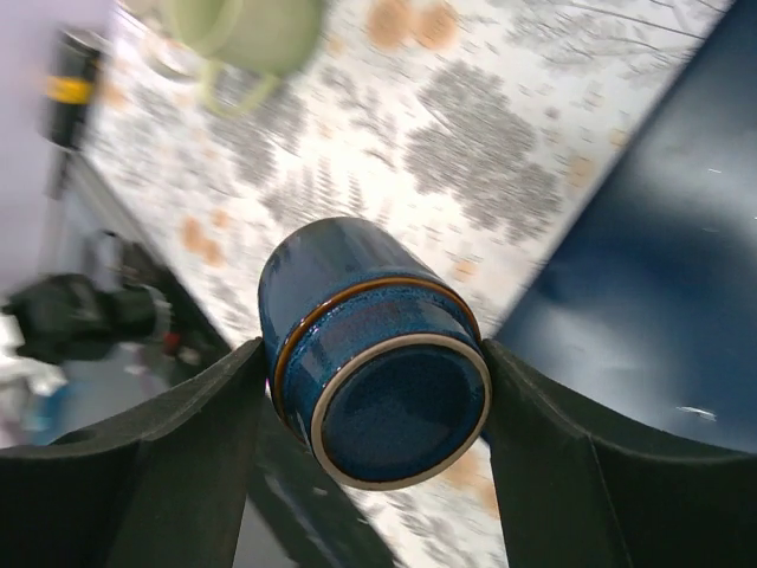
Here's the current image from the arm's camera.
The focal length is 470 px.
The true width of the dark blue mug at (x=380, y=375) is 58 millimeters.
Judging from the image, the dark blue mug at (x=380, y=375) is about 89 millimeters long.
